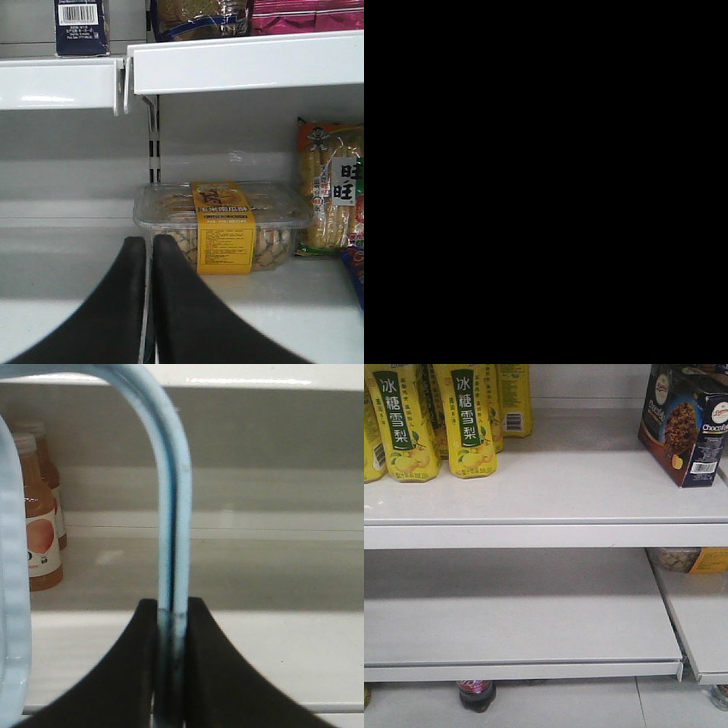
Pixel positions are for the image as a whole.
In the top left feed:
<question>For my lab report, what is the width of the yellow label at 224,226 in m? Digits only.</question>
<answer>0.075</answer>
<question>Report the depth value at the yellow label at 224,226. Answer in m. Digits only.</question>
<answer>0.491</answer>
